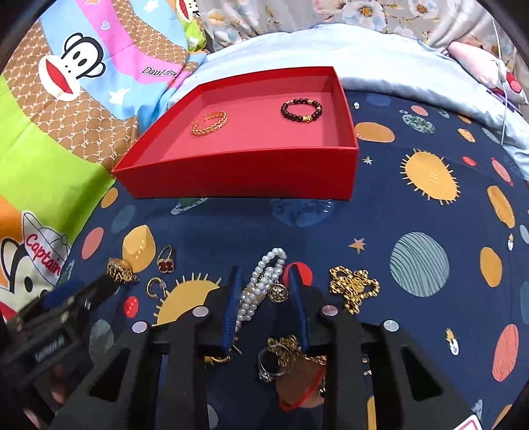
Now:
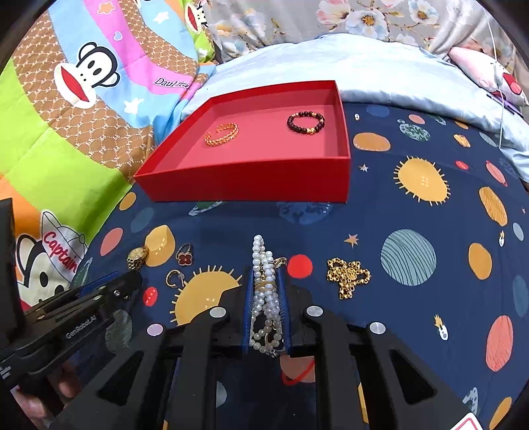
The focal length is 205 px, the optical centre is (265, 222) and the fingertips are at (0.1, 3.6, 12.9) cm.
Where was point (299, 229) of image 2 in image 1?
[296, 231]
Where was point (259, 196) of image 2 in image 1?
[250, 192]
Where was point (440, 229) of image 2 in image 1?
[452, 232]
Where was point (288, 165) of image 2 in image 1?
[285, 155]
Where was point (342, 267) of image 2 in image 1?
[347, 277]
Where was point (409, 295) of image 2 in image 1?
[420, 308]
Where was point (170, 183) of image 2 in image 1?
[153, 176]
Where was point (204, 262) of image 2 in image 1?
[187, 269]
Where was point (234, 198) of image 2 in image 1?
[222, 194]
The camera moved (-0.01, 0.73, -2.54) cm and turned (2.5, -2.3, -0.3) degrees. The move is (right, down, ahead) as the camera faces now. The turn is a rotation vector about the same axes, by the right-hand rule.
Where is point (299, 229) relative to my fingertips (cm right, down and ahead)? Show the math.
Match in image 1: (296, 231)
Lens distortion: small
With the camera's turn undone = (296, 231) rotated by (-2.5, 2.3, 0.3) degrees = (305, 240)
Shift in y = 240 - 229 = 11 px
Pixels from centre = 240 - 222 = 18 px
Depth = (focal length * move down - pixels from centre * move ahead) / shift = (205 * 0.73 - 18 * (-2.54)) / 11 = (149.65 - (-45.72)) / 11 = 195.37 / 11 = 17.8 cm
Right of the camera = (x - centre x) * depth / focal length = (299 - 265) * 17.8 / 205 = 3.0 cm
Down from the camera = (y - centre y) * depth / focal length = (229 - 222) * 17.8 / 205 = 0.6 cm
Offset = (right, down, depth) - fingertips = (3.0, 0.6, 17.8) - (0.1, 3.6, 12.9) = (2.9, -3.0, 4.9) cm
Would the fingertips close on that exact spot? no
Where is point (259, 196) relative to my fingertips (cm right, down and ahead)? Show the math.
Match in image 1: (250, 192)
Lens distortion: small
With the camera's turn undone = (250, 192) rotated by (-2.5, 2.3, 0.3) degrees = (258, 201)
Shift in y = 201 - 196 = 5 px, too small to triangulate
Estimated depth: about 19.2 cm
Right of the camera = (x - centre x) * depth / focal length = (259 - 265) * 19.2 / 205 = -0.6 cm
Down from the camera = (y - centre y) * depth / focal length = (196 - 222) * 19.2 / 205 = -2.4 cm
Offset = (right, down, depth) - fingertips = (-0.6, -2.4, 19.2) - (0.1, 3.6, 12.9) = (-0.7, -6.0, 6.3) cm
Would the fingertips close on that exact spot? no
